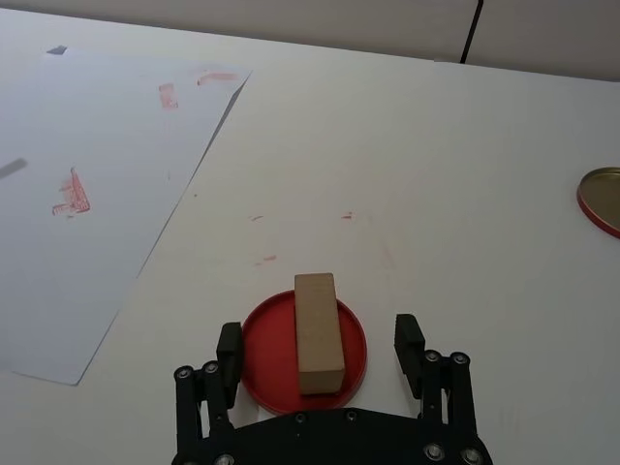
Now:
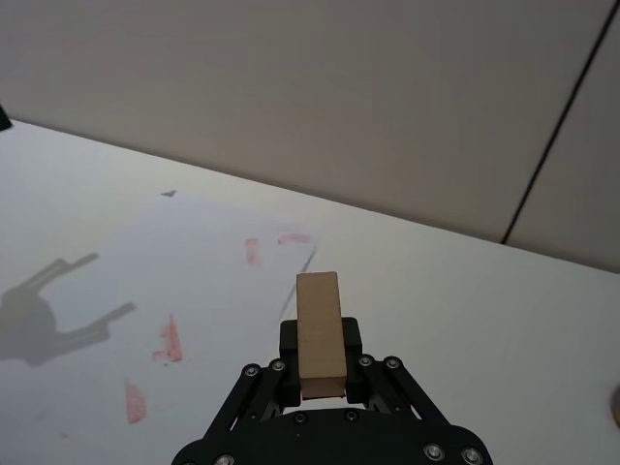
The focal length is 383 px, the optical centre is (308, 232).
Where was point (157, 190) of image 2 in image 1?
[43, 49]
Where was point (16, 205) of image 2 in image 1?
out of view
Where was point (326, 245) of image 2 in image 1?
[255, 81]
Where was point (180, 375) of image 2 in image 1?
[88, 224]
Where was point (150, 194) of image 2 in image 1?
[34, 52]
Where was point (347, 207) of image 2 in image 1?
[276, 43]
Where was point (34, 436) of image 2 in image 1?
out of view
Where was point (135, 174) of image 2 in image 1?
[10, 34]
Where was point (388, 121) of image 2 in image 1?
out of view
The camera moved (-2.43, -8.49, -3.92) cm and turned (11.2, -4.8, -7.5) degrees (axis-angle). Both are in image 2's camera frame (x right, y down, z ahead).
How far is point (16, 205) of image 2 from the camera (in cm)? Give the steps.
In image 1: out of view, so can't triangulate
Estimated depth ≈ 44.1 cm
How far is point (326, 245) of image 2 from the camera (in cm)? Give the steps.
In image 1: (255, 81)
Lens distortion: small
Corrected for the turn = (255, 81) rotated by (-11.2, 4.8, 7.5) degrees = (304, 160)
Shift in y = 160 - 245 = -85 px
Pixels from centre = 160 - 232 = -72 px
Depth = (focal length · move down - pixels from centre · move ahead) / shift = (383 · (-8.49) - (-72) · (-3.92)) / (-85) = (-3251.67 - 282.24) / (-85) = -3533.91 / (-85) = 41.6 cm
